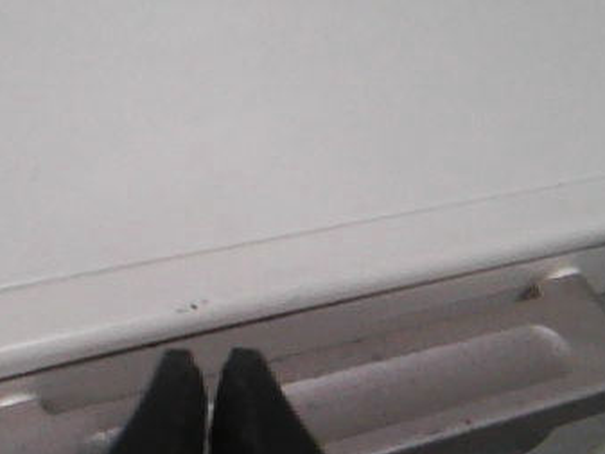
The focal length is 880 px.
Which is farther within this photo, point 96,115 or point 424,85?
point 424,85

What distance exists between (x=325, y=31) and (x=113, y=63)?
0.179ft

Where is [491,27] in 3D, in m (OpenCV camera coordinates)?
(0.048, -0.051, 0.230)

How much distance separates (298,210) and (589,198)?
0.064 m

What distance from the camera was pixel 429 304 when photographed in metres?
0.178

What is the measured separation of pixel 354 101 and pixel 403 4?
0.045m

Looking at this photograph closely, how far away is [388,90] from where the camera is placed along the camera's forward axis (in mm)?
204

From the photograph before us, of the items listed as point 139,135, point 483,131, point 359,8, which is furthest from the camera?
point 359,8

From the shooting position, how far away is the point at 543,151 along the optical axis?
0.200 m

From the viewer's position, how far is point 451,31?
22.5 centimetres

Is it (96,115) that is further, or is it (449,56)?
(449,56)

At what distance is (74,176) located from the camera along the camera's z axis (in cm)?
16.5

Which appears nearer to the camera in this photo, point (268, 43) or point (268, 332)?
point (268, 332)

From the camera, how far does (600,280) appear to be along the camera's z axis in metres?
0.204

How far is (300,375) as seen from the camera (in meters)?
0.158

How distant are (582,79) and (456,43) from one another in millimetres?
31

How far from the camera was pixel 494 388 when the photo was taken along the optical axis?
0.546 feet

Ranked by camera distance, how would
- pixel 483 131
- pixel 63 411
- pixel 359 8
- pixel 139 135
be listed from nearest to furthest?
pixel 63 411, pixel 139 135, pixel 483 131, pixel 359 8

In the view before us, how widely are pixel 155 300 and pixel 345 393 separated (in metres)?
0.036

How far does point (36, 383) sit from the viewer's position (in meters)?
0.145

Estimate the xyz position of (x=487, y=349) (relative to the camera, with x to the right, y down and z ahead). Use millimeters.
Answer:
(34, 22, 170)

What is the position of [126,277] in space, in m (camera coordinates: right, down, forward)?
(-0.031, 0.009, 0.153)
